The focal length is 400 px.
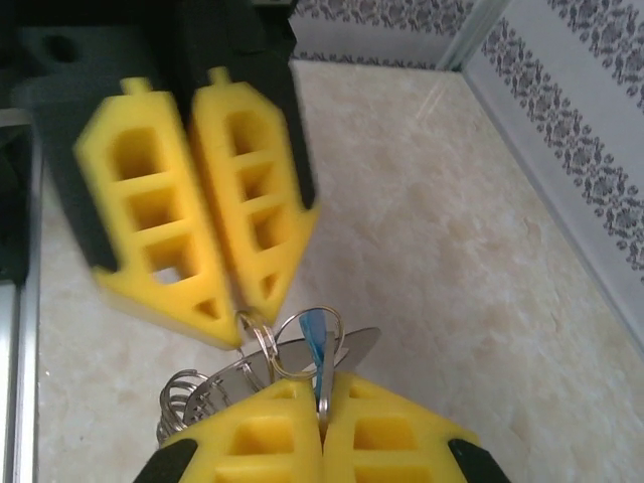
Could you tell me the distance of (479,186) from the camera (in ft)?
2.07

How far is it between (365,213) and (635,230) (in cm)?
40.6

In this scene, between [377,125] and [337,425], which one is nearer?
[337,425]

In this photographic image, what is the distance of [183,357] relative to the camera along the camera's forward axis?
1.220 feet

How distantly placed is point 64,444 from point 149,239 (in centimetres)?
32.7

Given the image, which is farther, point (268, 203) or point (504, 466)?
point (504, 466)

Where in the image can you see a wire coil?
(180, 394)

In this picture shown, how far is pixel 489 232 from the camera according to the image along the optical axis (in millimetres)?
583

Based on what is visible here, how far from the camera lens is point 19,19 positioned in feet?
0.25

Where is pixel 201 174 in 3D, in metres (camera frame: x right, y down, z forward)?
(-0.030, -0.018, 0.098)

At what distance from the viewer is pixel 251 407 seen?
7.4cm

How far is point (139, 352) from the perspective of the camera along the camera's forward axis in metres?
0.36

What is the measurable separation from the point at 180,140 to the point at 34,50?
0.03m

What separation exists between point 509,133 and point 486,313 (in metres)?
0.40

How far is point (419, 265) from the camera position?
0.51m

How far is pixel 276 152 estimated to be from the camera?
0.10m

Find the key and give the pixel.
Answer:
(314,341)

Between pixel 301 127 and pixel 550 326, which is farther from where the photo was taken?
pixel 550 326

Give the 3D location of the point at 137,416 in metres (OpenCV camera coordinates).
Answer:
(-0.159, 0.146, 0.337)
